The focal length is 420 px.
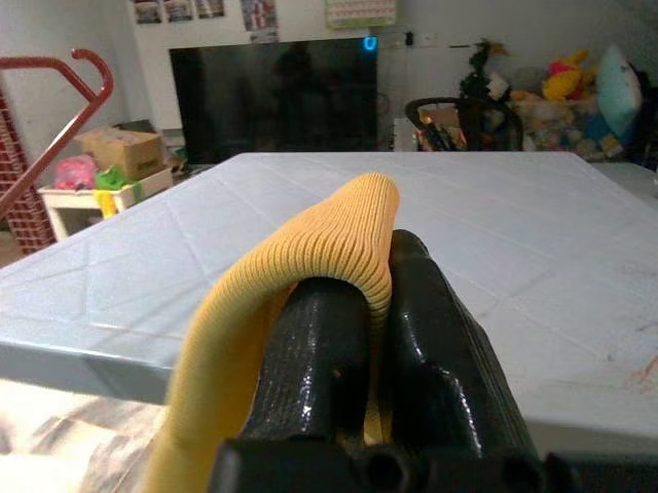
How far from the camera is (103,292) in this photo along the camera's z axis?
0.387 m

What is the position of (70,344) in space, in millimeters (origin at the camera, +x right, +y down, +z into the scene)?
(-193, 77, 313)

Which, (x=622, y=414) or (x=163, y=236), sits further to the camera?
(x=163, y=236)

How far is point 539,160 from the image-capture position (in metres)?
0.864

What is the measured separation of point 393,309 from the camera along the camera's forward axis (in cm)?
6.6

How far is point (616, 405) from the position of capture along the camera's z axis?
9.67 inches

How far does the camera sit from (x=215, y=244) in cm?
48.3

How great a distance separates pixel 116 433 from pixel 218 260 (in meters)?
0.984

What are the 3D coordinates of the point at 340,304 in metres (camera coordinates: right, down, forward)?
(0.002, 0.009, 0.062)

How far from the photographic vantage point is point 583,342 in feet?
0.979

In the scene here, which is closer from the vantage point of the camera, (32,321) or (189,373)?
(189,373)

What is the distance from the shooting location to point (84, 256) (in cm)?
46.3

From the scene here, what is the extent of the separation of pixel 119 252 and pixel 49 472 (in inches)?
36.94

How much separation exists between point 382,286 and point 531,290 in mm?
349

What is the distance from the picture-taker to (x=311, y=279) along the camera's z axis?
6.7cm

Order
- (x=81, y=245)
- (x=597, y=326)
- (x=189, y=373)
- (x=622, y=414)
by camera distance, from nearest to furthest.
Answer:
(x=189, y=373), (x=622, y=414), (x=597, y=326), (x=81, y=245)
